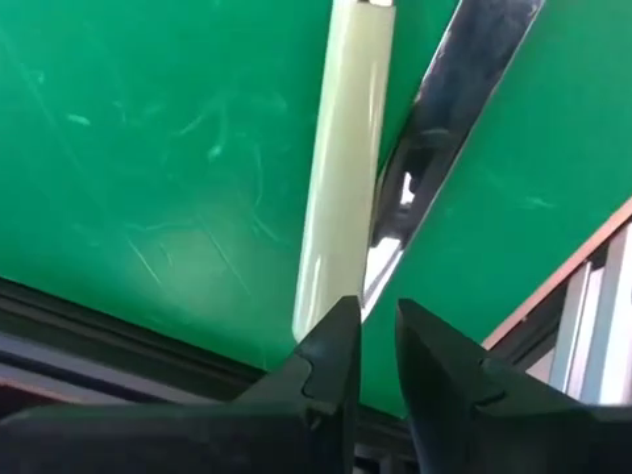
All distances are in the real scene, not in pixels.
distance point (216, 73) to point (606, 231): 12 centimeters
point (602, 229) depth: 13 centimeters
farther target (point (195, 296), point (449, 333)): point (195, 296)
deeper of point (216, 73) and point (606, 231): point (606, 231)
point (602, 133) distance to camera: 11 centimeters
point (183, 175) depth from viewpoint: 12 centimeters
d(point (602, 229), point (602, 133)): 3 centimeters
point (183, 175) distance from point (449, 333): 8 centimeters
